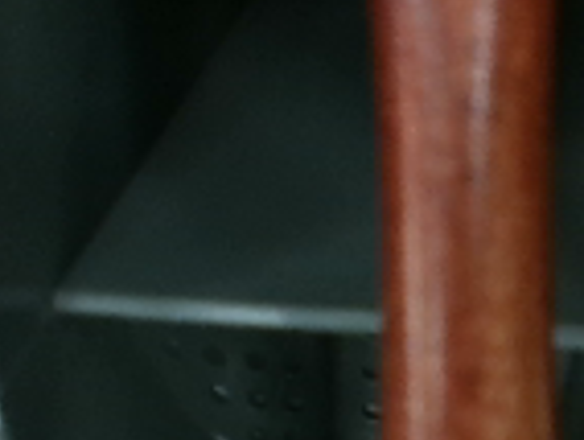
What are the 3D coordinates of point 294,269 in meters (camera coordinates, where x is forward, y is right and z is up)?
(0.085, 0.000, -0.003)

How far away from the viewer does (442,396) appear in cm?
7.7

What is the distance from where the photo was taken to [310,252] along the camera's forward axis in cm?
8.6

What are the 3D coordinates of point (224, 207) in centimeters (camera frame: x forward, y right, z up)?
(9.2, -0.5, 0.1)

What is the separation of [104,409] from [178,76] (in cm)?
2.9

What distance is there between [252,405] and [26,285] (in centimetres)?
12.9

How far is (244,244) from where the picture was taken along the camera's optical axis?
8.8 centimetres

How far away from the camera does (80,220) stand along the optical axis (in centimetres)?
8.7

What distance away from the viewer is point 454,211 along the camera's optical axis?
77 mm

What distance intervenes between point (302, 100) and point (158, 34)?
14mm

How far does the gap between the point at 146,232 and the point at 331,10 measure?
42 mm

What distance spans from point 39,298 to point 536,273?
0.032m

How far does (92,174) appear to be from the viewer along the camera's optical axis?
8.8 cm

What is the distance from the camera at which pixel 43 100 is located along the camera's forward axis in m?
0.080

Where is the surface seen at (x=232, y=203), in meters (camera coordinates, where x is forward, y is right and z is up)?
(0.092, -0.004, 0.001)

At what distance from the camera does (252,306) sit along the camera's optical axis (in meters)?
0.081

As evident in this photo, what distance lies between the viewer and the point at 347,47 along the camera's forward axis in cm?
11.5
